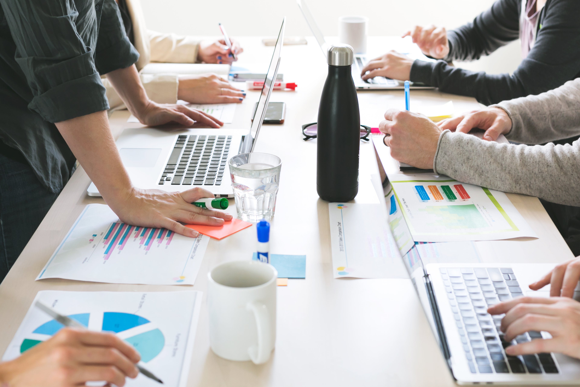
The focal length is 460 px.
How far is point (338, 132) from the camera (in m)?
0.851
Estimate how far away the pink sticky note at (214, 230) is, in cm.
83.9
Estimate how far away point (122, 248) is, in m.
0.763
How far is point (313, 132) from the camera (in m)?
1.239
